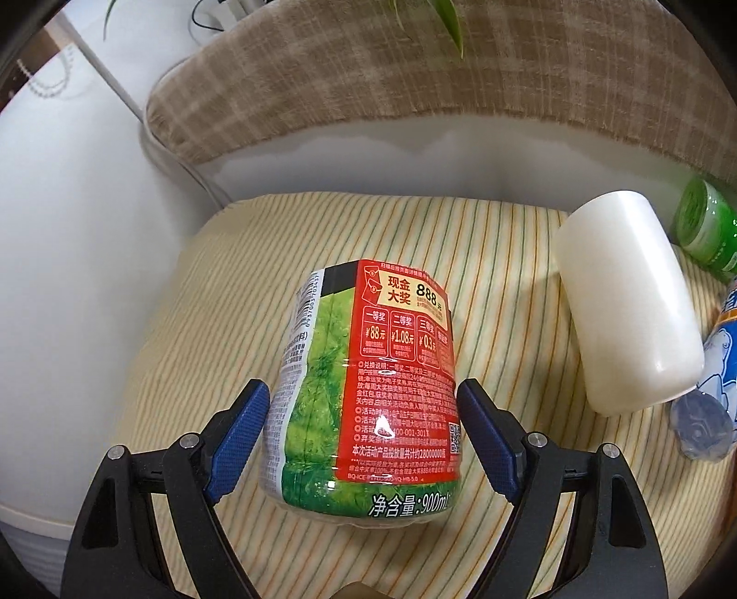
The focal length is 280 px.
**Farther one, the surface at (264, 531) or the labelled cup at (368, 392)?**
the surface at (264, 531)

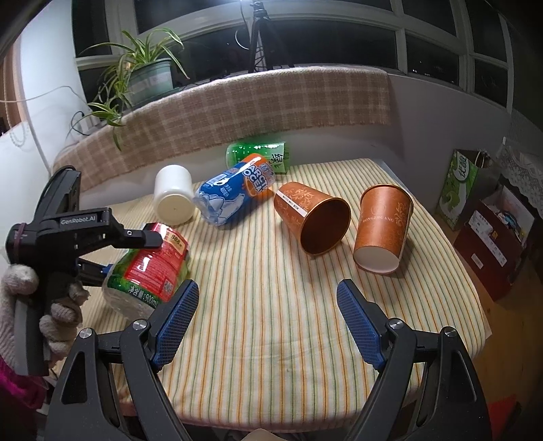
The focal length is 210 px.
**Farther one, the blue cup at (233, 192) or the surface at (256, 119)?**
the surface at (256, 119)

